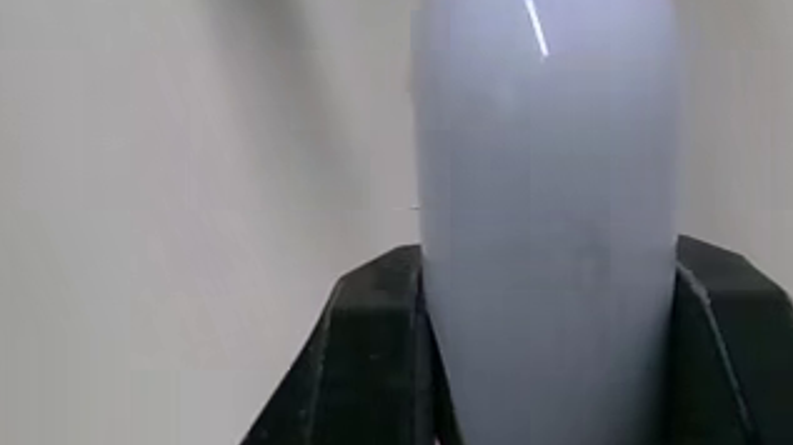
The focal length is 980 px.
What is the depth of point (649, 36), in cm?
7.3
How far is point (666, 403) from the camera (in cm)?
8.1
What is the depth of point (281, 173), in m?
0.18
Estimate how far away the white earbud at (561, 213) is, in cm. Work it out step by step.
True span ≈ 1.9 cm
Opposite edges: (421, 213), (674, 213)
Span in the image = 674 - 421 = 253 px
Depth = focal length · true span / span in the image = 980 · 1.9 / 253 = 7.4 cm
